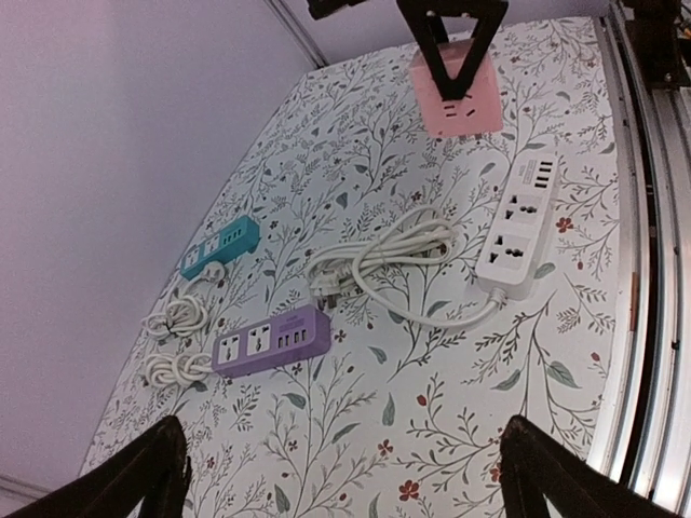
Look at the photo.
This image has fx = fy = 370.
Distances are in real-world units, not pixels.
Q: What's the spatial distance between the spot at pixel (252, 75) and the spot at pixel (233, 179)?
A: About 10.4 inches.
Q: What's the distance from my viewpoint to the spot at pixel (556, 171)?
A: About 12.9 inches.
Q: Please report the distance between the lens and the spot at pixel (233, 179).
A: About 29.2 inches.
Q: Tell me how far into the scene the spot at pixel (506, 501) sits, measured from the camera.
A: About 3.3 inches.
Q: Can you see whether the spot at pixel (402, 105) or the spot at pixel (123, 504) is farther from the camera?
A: The spot at pixel (402, 105).
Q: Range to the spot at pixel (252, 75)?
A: About 30.5 inches.
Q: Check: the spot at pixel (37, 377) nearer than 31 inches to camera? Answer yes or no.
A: Yes.
